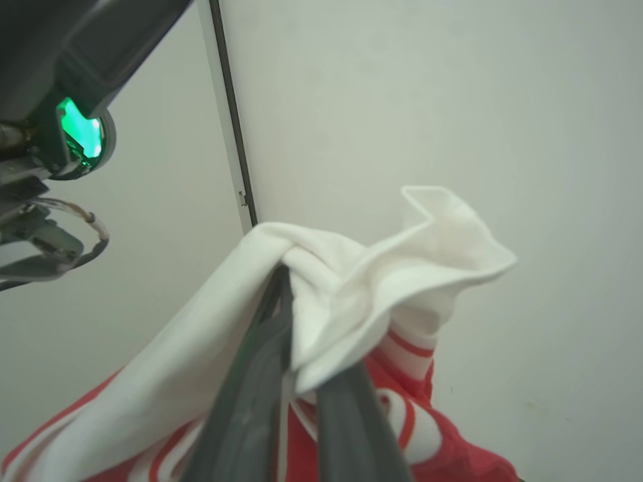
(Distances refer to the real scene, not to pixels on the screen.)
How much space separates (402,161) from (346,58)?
187 mm

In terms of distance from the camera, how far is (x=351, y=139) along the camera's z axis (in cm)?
57.6

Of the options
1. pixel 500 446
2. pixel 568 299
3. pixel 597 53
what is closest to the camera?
pixel 597 53

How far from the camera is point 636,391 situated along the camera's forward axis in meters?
0.377

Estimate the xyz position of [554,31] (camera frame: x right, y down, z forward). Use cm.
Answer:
(24.1, -21.7, 35.6)

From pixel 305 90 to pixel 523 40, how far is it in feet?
1.096

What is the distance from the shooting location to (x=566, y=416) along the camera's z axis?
1.461 feet

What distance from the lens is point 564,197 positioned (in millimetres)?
391

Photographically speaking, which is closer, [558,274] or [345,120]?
[558,274]

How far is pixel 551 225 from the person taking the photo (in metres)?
0.408

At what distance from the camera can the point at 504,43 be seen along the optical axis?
15.50 inches

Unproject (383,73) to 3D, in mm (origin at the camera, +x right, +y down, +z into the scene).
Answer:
(93, -252, 522)

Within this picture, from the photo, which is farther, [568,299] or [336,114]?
[336,114]

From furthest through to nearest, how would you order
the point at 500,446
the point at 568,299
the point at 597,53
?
the point at 500,446, the point at 568,299, the point at 597,53

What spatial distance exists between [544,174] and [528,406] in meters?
0.343

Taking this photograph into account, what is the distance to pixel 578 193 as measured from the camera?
0.380m

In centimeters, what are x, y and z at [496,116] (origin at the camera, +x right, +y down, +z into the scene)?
(21.6, -15.3, 42.4)

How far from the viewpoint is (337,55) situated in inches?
21.98

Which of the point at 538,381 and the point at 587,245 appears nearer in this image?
the point at 587,245

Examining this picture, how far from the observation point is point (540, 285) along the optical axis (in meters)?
0.435

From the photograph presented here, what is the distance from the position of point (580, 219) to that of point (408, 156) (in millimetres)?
241

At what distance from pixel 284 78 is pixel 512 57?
36.6 centimetres

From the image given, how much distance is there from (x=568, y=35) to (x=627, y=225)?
206mm
